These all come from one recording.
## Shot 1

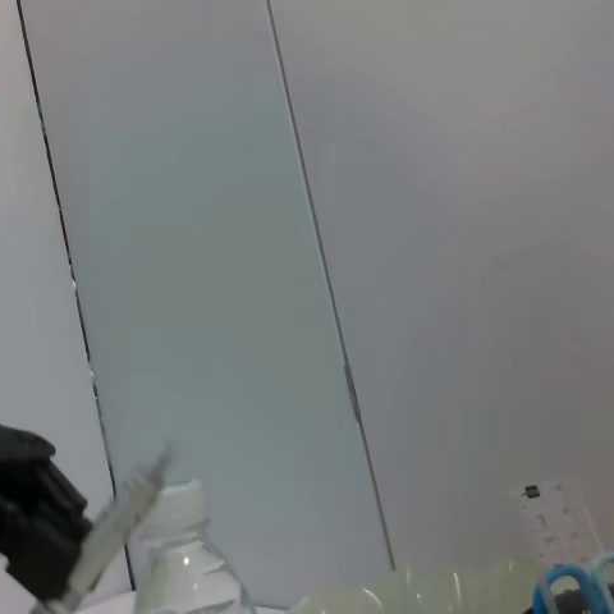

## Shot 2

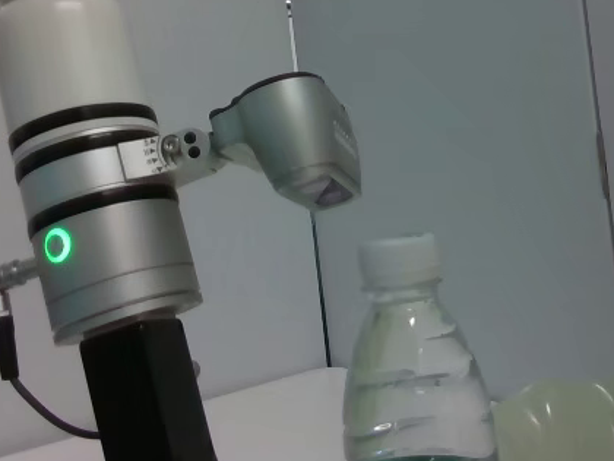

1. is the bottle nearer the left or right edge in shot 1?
Left.
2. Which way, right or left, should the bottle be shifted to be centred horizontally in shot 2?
Left.
